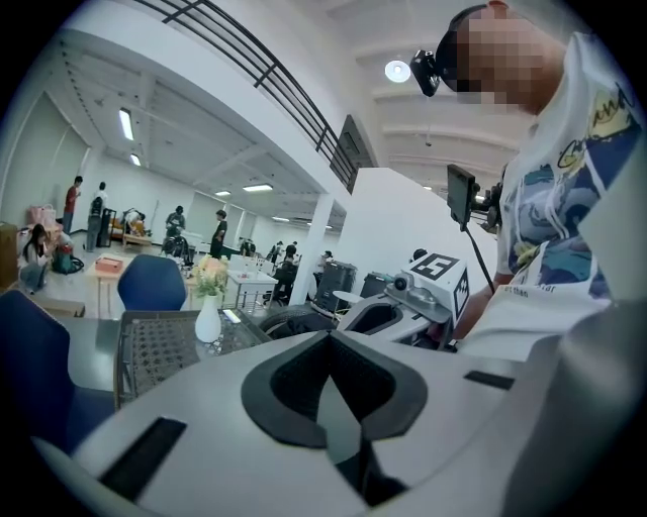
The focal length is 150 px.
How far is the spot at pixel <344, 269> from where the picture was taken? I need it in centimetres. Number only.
293.1
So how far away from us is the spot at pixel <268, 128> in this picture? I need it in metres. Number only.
1.549
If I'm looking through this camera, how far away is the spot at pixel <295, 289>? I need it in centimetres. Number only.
315.8
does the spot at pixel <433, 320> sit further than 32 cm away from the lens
No.
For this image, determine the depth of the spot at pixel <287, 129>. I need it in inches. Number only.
69.4
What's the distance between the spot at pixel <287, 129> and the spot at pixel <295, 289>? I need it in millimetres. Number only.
2853
